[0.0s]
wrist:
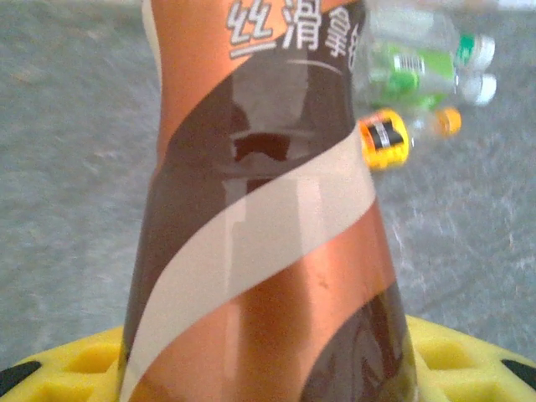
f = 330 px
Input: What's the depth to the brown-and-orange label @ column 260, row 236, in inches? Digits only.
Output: 2.2
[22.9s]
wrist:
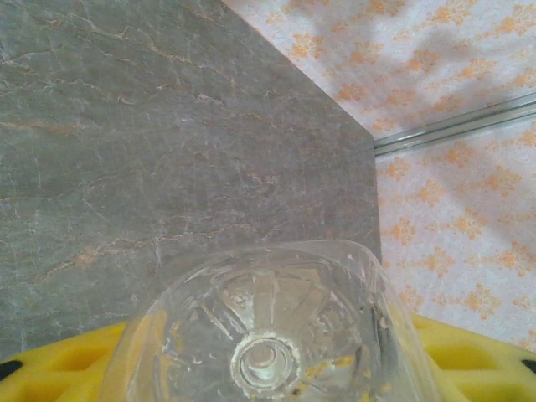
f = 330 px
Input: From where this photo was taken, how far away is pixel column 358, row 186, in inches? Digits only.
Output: 25.1
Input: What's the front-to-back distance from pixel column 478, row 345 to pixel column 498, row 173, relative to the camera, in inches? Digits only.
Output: 21.1
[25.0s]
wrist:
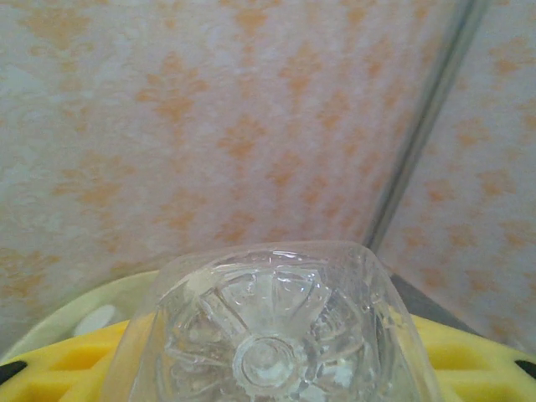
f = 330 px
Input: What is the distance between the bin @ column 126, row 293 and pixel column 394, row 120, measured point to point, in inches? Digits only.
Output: 18.5
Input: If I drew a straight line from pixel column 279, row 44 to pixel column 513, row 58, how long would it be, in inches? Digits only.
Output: 15.5
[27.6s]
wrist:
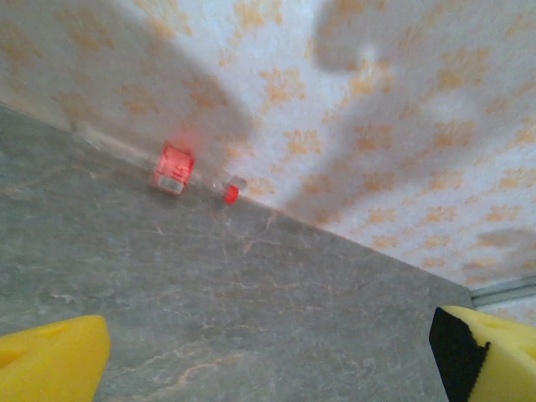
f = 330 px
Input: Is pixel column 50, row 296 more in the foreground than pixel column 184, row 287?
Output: yes
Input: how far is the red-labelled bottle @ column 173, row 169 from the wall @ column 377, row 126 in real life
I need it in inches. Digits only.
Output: 10.7
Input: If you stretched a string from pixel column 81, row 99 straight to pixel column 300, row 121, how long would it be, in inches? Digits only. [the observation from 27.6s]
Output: 11.4
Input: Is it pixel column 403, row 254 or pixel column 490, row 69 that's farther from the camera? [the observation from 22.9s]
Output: pixel column 403, row 254
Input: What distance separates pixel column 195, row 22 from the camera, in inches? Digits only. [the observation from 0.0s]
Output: 2.5
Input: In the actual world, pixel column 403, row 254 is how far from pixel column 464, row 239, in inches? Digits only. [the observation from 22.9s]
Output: 4.6
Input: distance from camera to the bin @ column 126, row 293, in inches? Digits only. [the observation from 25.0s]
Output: 12.4
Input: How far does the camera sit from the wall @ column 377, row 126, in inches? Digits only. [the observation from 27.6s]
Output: 16.3
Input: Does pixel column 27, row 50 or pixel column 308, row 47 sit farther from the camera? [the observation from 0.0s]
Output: pixel column 27, row 50
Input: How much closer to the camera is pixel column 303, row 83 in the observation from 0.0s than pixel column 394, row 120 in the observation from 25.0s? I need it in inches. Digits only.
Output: 18.8
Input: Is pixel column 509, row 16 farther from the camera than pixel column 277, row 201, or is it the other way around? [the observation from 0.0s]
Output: pixel column 509, row 16
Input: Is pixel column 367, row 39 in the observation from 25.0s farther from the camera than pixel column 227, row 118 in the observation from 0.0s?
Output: yes
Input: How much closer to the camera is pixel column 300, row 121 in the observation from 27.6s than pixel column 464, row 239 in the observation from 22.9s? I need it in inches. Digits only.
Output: 7.4
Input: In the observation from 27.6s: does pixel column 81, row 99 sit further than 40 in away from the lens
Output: no
